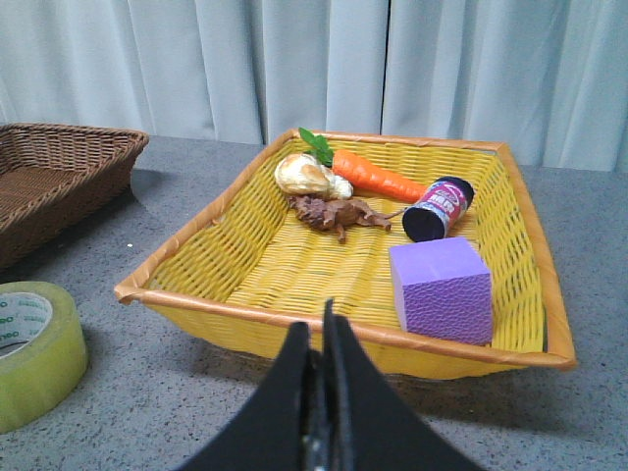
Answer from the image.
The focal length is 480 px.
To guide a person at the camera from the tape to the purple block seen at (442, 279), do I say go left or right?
right
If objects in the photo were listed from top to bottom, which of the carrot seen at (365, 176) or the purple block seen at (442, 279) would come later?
the purple block
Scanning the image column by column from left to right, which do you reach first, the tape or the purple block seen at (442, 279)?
the tape
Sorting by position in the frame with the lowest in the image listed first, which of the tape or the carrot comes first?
the tape
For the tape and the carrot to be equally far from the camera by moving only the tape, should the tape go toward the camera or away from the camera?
away from the camera
